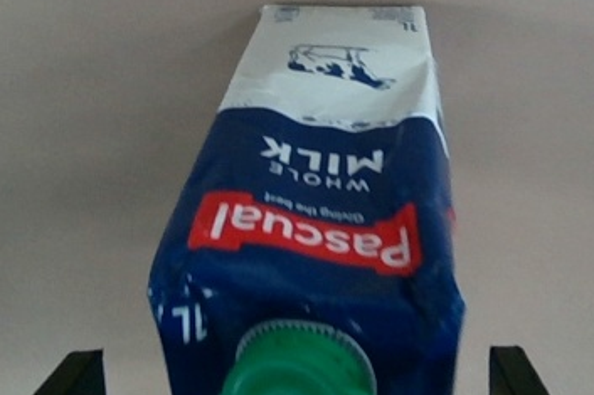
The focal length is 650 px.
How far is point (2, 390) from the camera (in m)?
0.42
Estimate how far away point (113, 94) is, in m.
0.33
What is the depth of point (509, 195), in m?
0.35
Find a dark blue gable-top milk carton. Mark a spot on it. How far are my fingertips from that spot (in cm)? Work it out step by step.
Where the fingertips would meet: pixel (297, 358), depth ≈ 16.4 cm
Dark blue gable-top milk carton: pixel (320, 202), depth ≈ 17.4 cm
Ahead = object depth - fingertip depth = 17.4 - 16.4 = 1.0 cm
Right of the fingertips ≈ 0.6 cm
Down from the fingertips ≈ -3.8 cm
Distance = sqrt(ahead^2 + right^2 + down^2) = sqrt(1.0^2 + 0.6^2 + (-3.8)^2) = 4.0 cm
